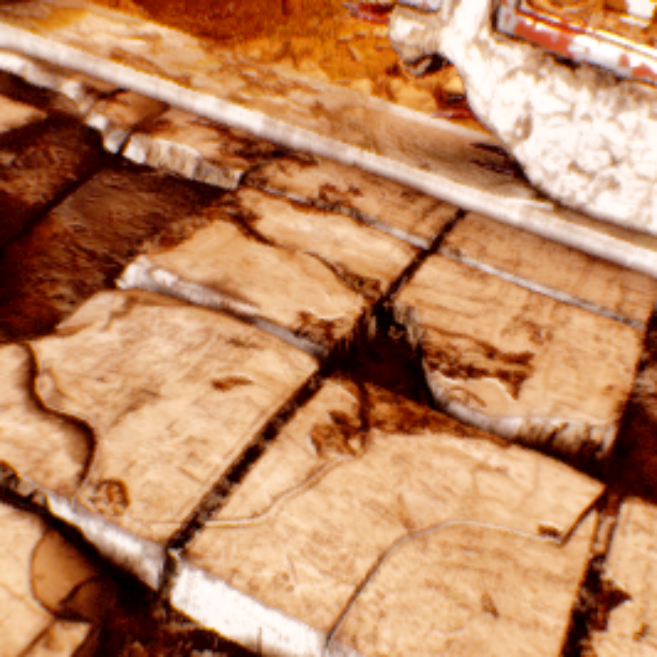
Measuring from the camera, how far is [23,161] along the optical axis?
2139mm

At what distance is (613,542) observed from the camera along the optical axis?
1263 mm

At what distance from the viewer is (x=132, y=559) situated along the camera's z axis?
1.18m

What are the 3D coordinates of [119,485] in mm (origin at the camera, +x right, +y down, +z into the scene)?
(-319, 242, 1213)

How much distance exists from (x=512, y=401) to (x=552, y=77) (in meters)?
0.98

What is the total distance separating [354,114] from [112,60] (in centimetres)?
78

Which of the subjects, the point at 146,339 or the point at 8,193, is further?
the point at 8,193

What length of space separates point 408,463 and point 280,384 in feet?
0.92

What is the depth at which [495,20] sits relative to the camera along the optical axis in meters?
2.09

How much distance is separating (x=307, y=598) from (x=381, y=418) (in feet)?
1.33

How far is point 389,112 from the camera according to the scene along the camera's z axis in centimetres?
253

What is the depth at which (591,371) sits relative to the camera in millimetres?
1626

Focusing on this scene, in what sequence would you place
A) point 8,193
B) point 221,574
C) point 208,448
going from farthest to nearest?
point 8,193
point 208,448
point 221,574

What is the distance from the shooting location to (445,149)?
92.7 inches

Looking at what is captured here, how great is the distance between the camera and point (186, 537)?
3.79 ft

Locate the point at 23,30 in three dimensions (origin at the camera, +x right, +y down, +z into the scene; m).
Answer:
(-0.98, -0.96, 2.60)

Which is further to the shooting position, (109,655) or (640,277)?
(640,277)

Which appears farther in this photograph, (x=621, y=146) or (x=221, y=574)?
(x=621, y=146)

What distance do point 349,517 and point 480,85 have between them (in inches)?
54.0

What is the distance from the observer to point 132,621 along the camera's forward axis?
3.72 feet

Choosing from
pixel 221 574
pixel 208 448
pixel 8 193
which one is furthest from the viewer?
pixel 8 193

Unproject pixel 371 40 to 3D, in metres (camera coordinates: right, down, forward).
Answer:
(0.86, -5.60, 15.58)

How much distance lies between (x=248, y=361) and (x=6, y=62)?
1692 mm
